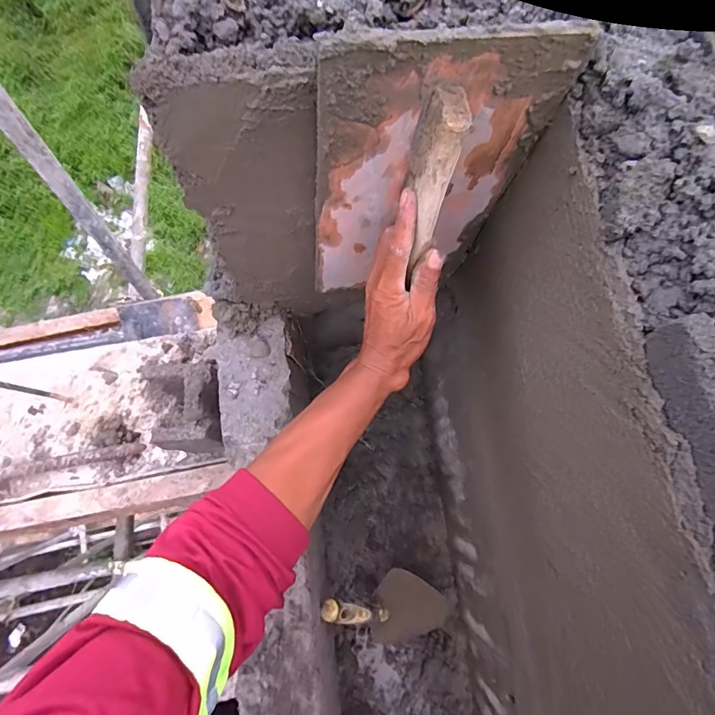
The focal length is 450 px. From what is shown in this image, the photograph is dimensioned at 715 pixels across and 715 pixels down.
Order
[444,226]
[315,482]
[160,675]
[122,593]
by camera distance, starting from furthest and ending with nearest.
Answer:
1. [444,226]
2. [315,482]
3. [122,593]
4. [160,675]

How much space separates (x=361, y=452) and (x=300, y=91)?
638 mm

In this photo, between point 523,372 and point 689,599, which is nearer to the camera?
point 689,599

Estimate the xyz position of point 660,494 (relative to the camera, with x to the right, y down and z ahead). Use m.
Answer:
(0.171, 0.077, 0.254)

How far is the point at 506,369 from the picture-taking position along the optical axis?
46.1 centimetres

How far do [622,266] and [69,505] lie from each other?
91.1cm

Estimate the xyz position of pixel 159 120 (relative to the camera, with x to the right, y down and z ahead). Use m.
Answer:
(-0.129, -0.154, 0.293)

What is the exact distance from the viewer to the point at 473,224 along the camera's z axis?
1.499 ft

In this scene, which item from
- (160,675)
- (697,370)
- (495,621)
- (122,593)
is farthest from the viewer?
(495,621)

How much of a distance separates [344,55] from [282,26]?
0.078 meters

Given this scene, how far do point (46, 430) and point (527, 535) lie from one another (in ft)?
2.843

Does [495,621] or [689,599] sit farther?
[495,621]

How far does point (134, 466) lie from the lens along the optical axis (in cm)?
84.2

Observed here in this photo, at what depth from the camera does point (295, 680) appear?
500 mm

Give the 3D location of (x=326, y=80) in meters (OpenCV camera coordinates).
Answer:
(-0.018, -0.162, 0.264)

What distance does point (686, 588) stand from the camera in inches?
9.56

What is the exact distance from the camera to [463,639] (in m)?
0.745

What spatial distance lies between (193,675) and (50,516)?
2.292 feet

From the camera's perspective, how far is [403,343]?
0.409 metres

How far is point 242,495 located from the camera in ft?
1.190

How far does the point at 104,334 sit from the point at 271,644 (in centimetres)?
112.5

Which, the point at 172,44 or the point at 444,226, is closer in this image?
the point at 172,44

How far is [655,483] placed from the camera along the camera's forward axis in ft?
0.845
